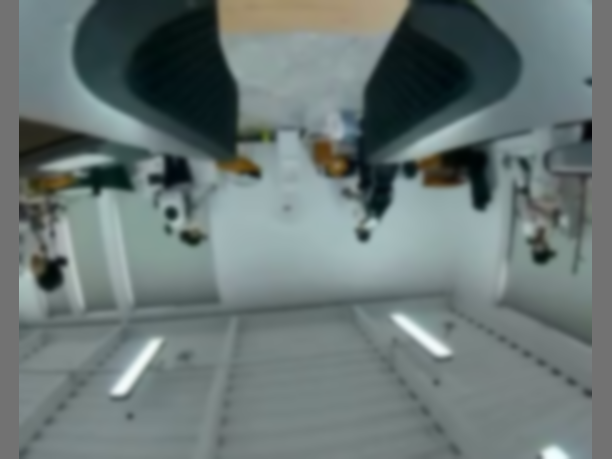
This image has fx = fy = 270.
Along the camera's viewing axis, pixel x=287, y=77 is 2.21 m out.
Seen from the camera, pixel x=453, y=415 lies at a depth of 1.57 m.
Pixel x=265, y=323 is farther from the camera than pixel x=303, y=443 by 2.22 m.
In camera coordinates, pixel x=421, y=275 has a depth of 4.28 m.
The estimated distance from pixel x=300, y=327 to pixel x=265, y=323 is 0.52 m.
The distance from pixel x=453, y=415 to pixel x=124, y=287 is 4.58 m.
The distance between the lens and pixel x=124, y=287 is 3.74 m.
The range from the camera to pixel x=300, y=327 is 3.78 m.
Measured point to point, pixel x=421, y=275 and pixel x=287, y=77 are 3.54 m apart.
